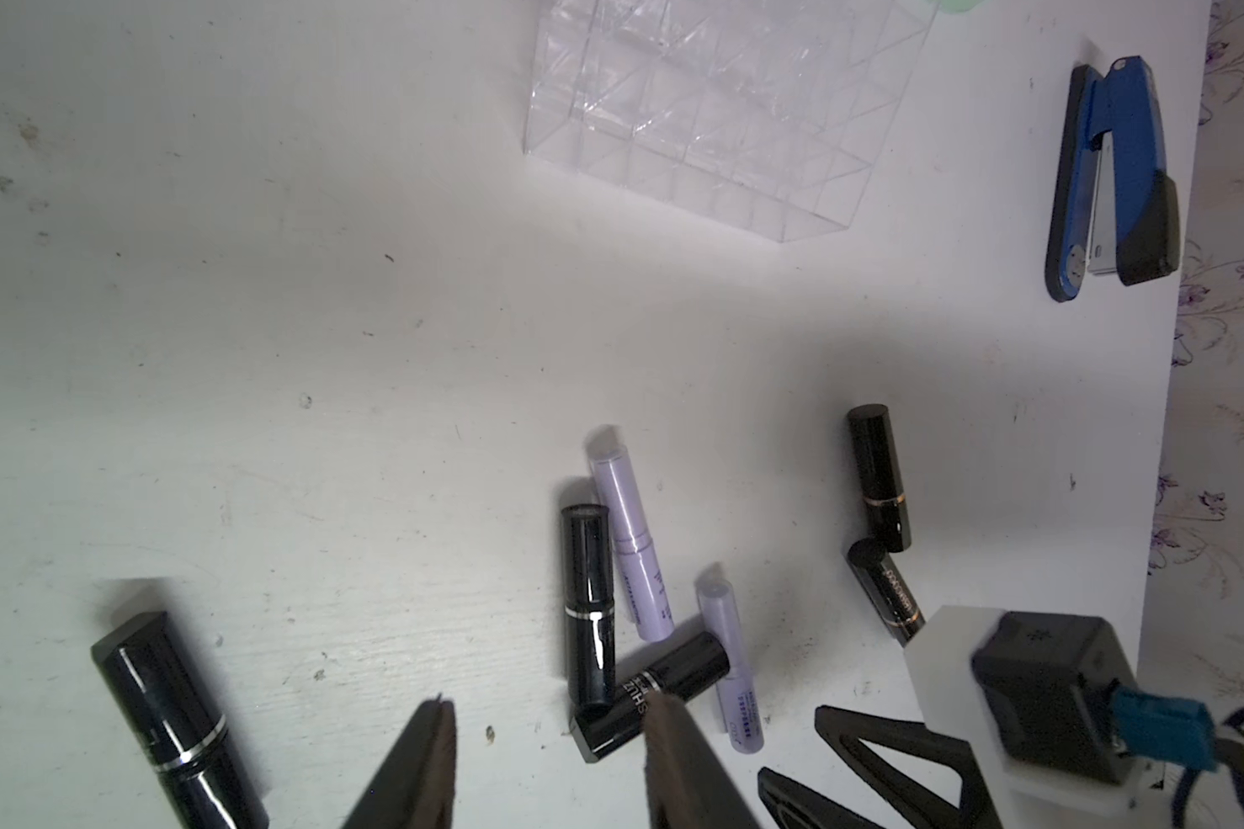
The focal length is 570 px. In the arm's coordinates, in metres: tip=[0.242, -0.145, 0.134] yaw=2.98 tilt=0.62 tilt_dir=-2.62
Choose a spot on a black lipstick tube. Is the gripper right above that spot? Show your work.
Black lipstick tube: pixel (584, 519)
Spot straight below the gripper: (385, 525)
Error right in the picture ≈ 0.073 m
Error up in the picture ≈ -0.003 m
Picture right, in the arm's axes = (cos(yaw), sin(yaw)) = (cos(2.98), sin(2.98)) = (-0.987, 0.161)
Picture up, in the arm's axes = (-sin(yaw), cos(yaw)) = (-0.161, -0.987)
Move = error right * picture right + error up * picture up = 0.073 * (-0.987, 0.161) + (-0.003) * (-0.161, -0.987) = (-0.072, 0.015) m
New position = tip + move = (0.242, -0.145) + (-0.072, 0.015) = (0.170, -0.130) m
Distance to move = sqrt((-0.072)^2 + 0.015^2) = 0.074 m
Lined up (within 0.02 m)? 0.074 >= 0.02, so no
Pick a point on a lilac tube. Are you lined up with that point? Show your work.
Lilac tube: pixel (612, 466)
Spot straight below the gripper: (385, 525)
Error right in the picture ≈ 0.089 m
Error up in the picture ≈ 0.014 m
Picture right, in the arm's axes = (cos(yaw), sin(yaw)) = (cos(2.98), sin(2.98)) = (-0.987, 0.161)
Picture up, in the arm's axes = (-sin(yaw), cos(yaw)) = (-0.161, -0.987)
Move = error right * picture right + error up * picture up = 0.089 * (-0.987, 0.161) + 0.014 * (-0.161, -0.987) = (-0.090, 0.001) m
New position = tip + move = (0.242, -0.145) + (-0.090, 0.001) = (0.152, -0.144) m
Distance to move = sqrt((-0.090)^2 + 0.001^2) = 0.090 m
Lined up (within 0.02 m)? 0.090 >= 0.02, so no
